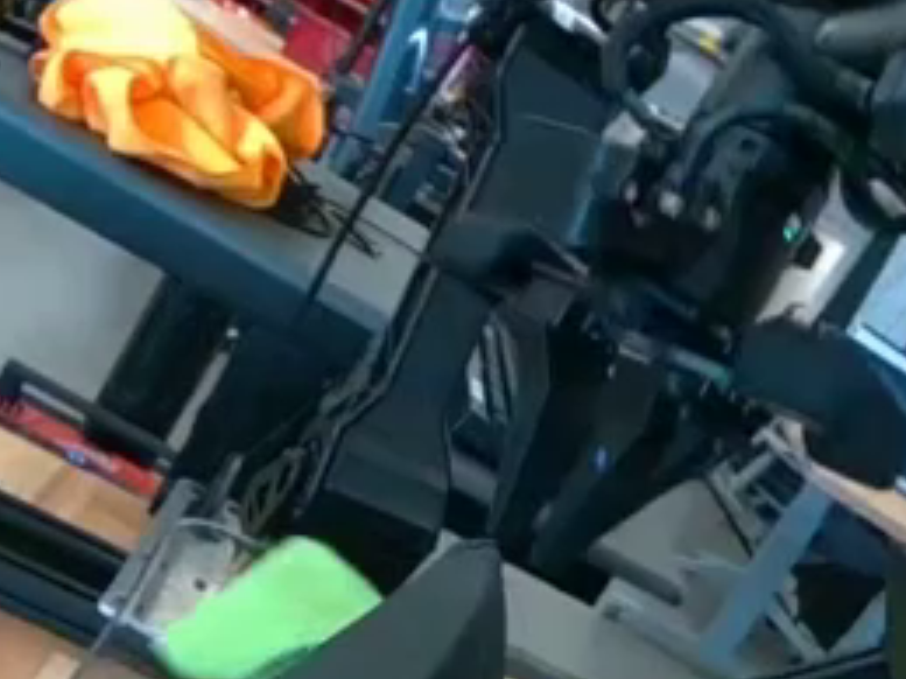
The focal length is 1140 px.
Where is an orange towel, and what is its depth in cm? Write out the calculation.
Pixel: (162, 71)
Edges: (38, 25), (320, 141)
Size in the image = sqrt((320 - 38)**2 + (141 - 25)**2) = 305 px
Actual size ~ 24.7 cm
Depth = focal length * actual size / size in the image = 1140 * 24.7 / 305 = 92.3 cm
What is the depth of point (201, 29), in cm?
95.3
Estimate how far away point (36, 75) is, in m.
0.910
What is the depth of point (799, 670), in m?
0.643
